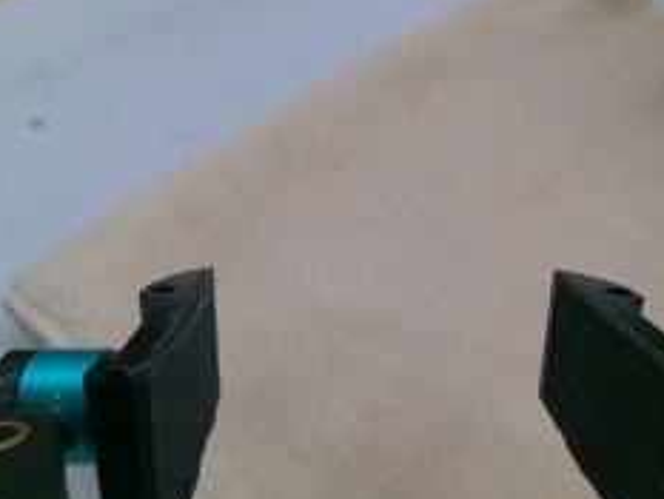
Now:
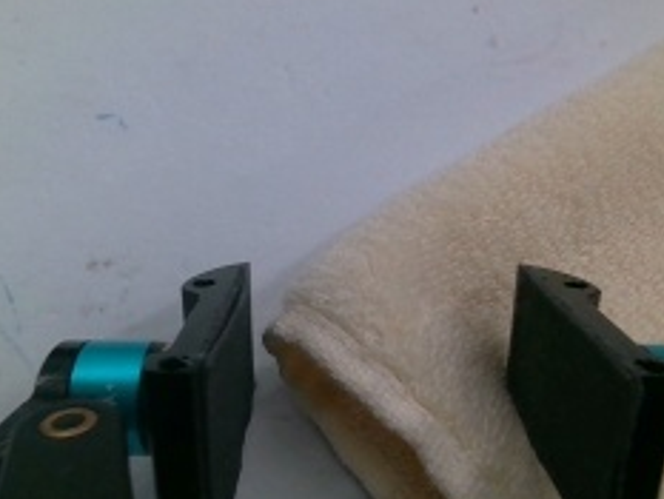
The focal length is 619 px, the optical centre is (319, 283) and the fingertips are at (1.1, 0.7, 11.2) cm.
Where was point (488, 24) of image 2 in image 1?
[174, 125]
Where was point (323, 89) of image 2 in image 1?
[64, 181]
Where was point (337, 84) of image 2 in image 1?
[73, 176]
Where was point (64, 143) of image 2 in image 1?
out of view
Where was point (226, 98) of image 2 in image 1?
[4, 194]
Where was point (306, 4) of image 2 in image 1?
[58, 133]
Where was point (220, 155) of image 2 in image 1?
out of view
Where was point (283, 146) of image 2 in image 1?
[37, 215]
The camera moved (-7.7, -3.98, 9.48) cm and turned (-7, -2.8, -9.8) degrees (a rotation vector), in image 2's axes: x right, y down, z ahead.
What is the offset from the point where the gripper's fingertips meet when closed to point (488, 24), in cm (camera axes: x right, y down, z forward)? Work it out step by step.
Same point in image 1: (174, 125)
Lens distortion: small
With the camera's turn undone = (174, 125) rotated by (7, 2.8, 9.8) degrees = (236, 23)
Parallax in x = 236 - 488 = -252 px
Pixels from centre = 236 - 319 = -83 px
Depth = (focal length * move right - pixels from centre * move ahead) / parallax = (619 * (-7.7) - (-83) * 9.48) / (-252) = (-4766.3 - (-786.84)) / (-252) = -3979.46 / (-252) = 15.8 cm
Right of the camera = (x - centre x) * depth / focal length = (488 - 319) * 15.8 / 619 = 4.3 cm
Down from the camera = (y - centre y) * depth / focal length = (24 - 283) * 15.8 / 619 = -6.6 cm
Offset = (right, down, depth) - fingertips = (4.3, -6.6, 15.8) - (1.1, 0.7, 11.2) = (3.2, -7.3, 4.6) cm
Between the fingers? no
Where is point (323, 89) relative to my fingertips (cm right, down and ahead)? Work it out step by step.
Same point in image 1: (64, 181)
Lens distortion: small
With the camera's turn undone = (64, 181) rotated by (7, 2.8, 9.8) degrees = (119, 64)
Parallax in x = 119 - 323 = -204 px
Pixels from centre = 119 - 319 = -200 px
Depth = (focal length * move right - pixels from centre * move ahead) / parallax = (619 * (-7.7) - (-200) * 9.48) / (-204) = (-4766.3 - (-1896)) / (-204) = -2870.3 / (-204) = 14.1 cm
Right of the camera = (x - centre x) * depth / focal length = (323 - 319) * 14.1 / 619 = 0.1 cm
Down from the camera = (y - centre y) * depth / focal length = (89 - 283) * 14.1 / 619 = -4.4 cm
Offset = (right, down, depth) - fingertips = (0.1, -4.4, 14.1) - (1.1, 0.7, 11.2) = (-1.0, -5.1, 2.9) cm
Between the fingers? no
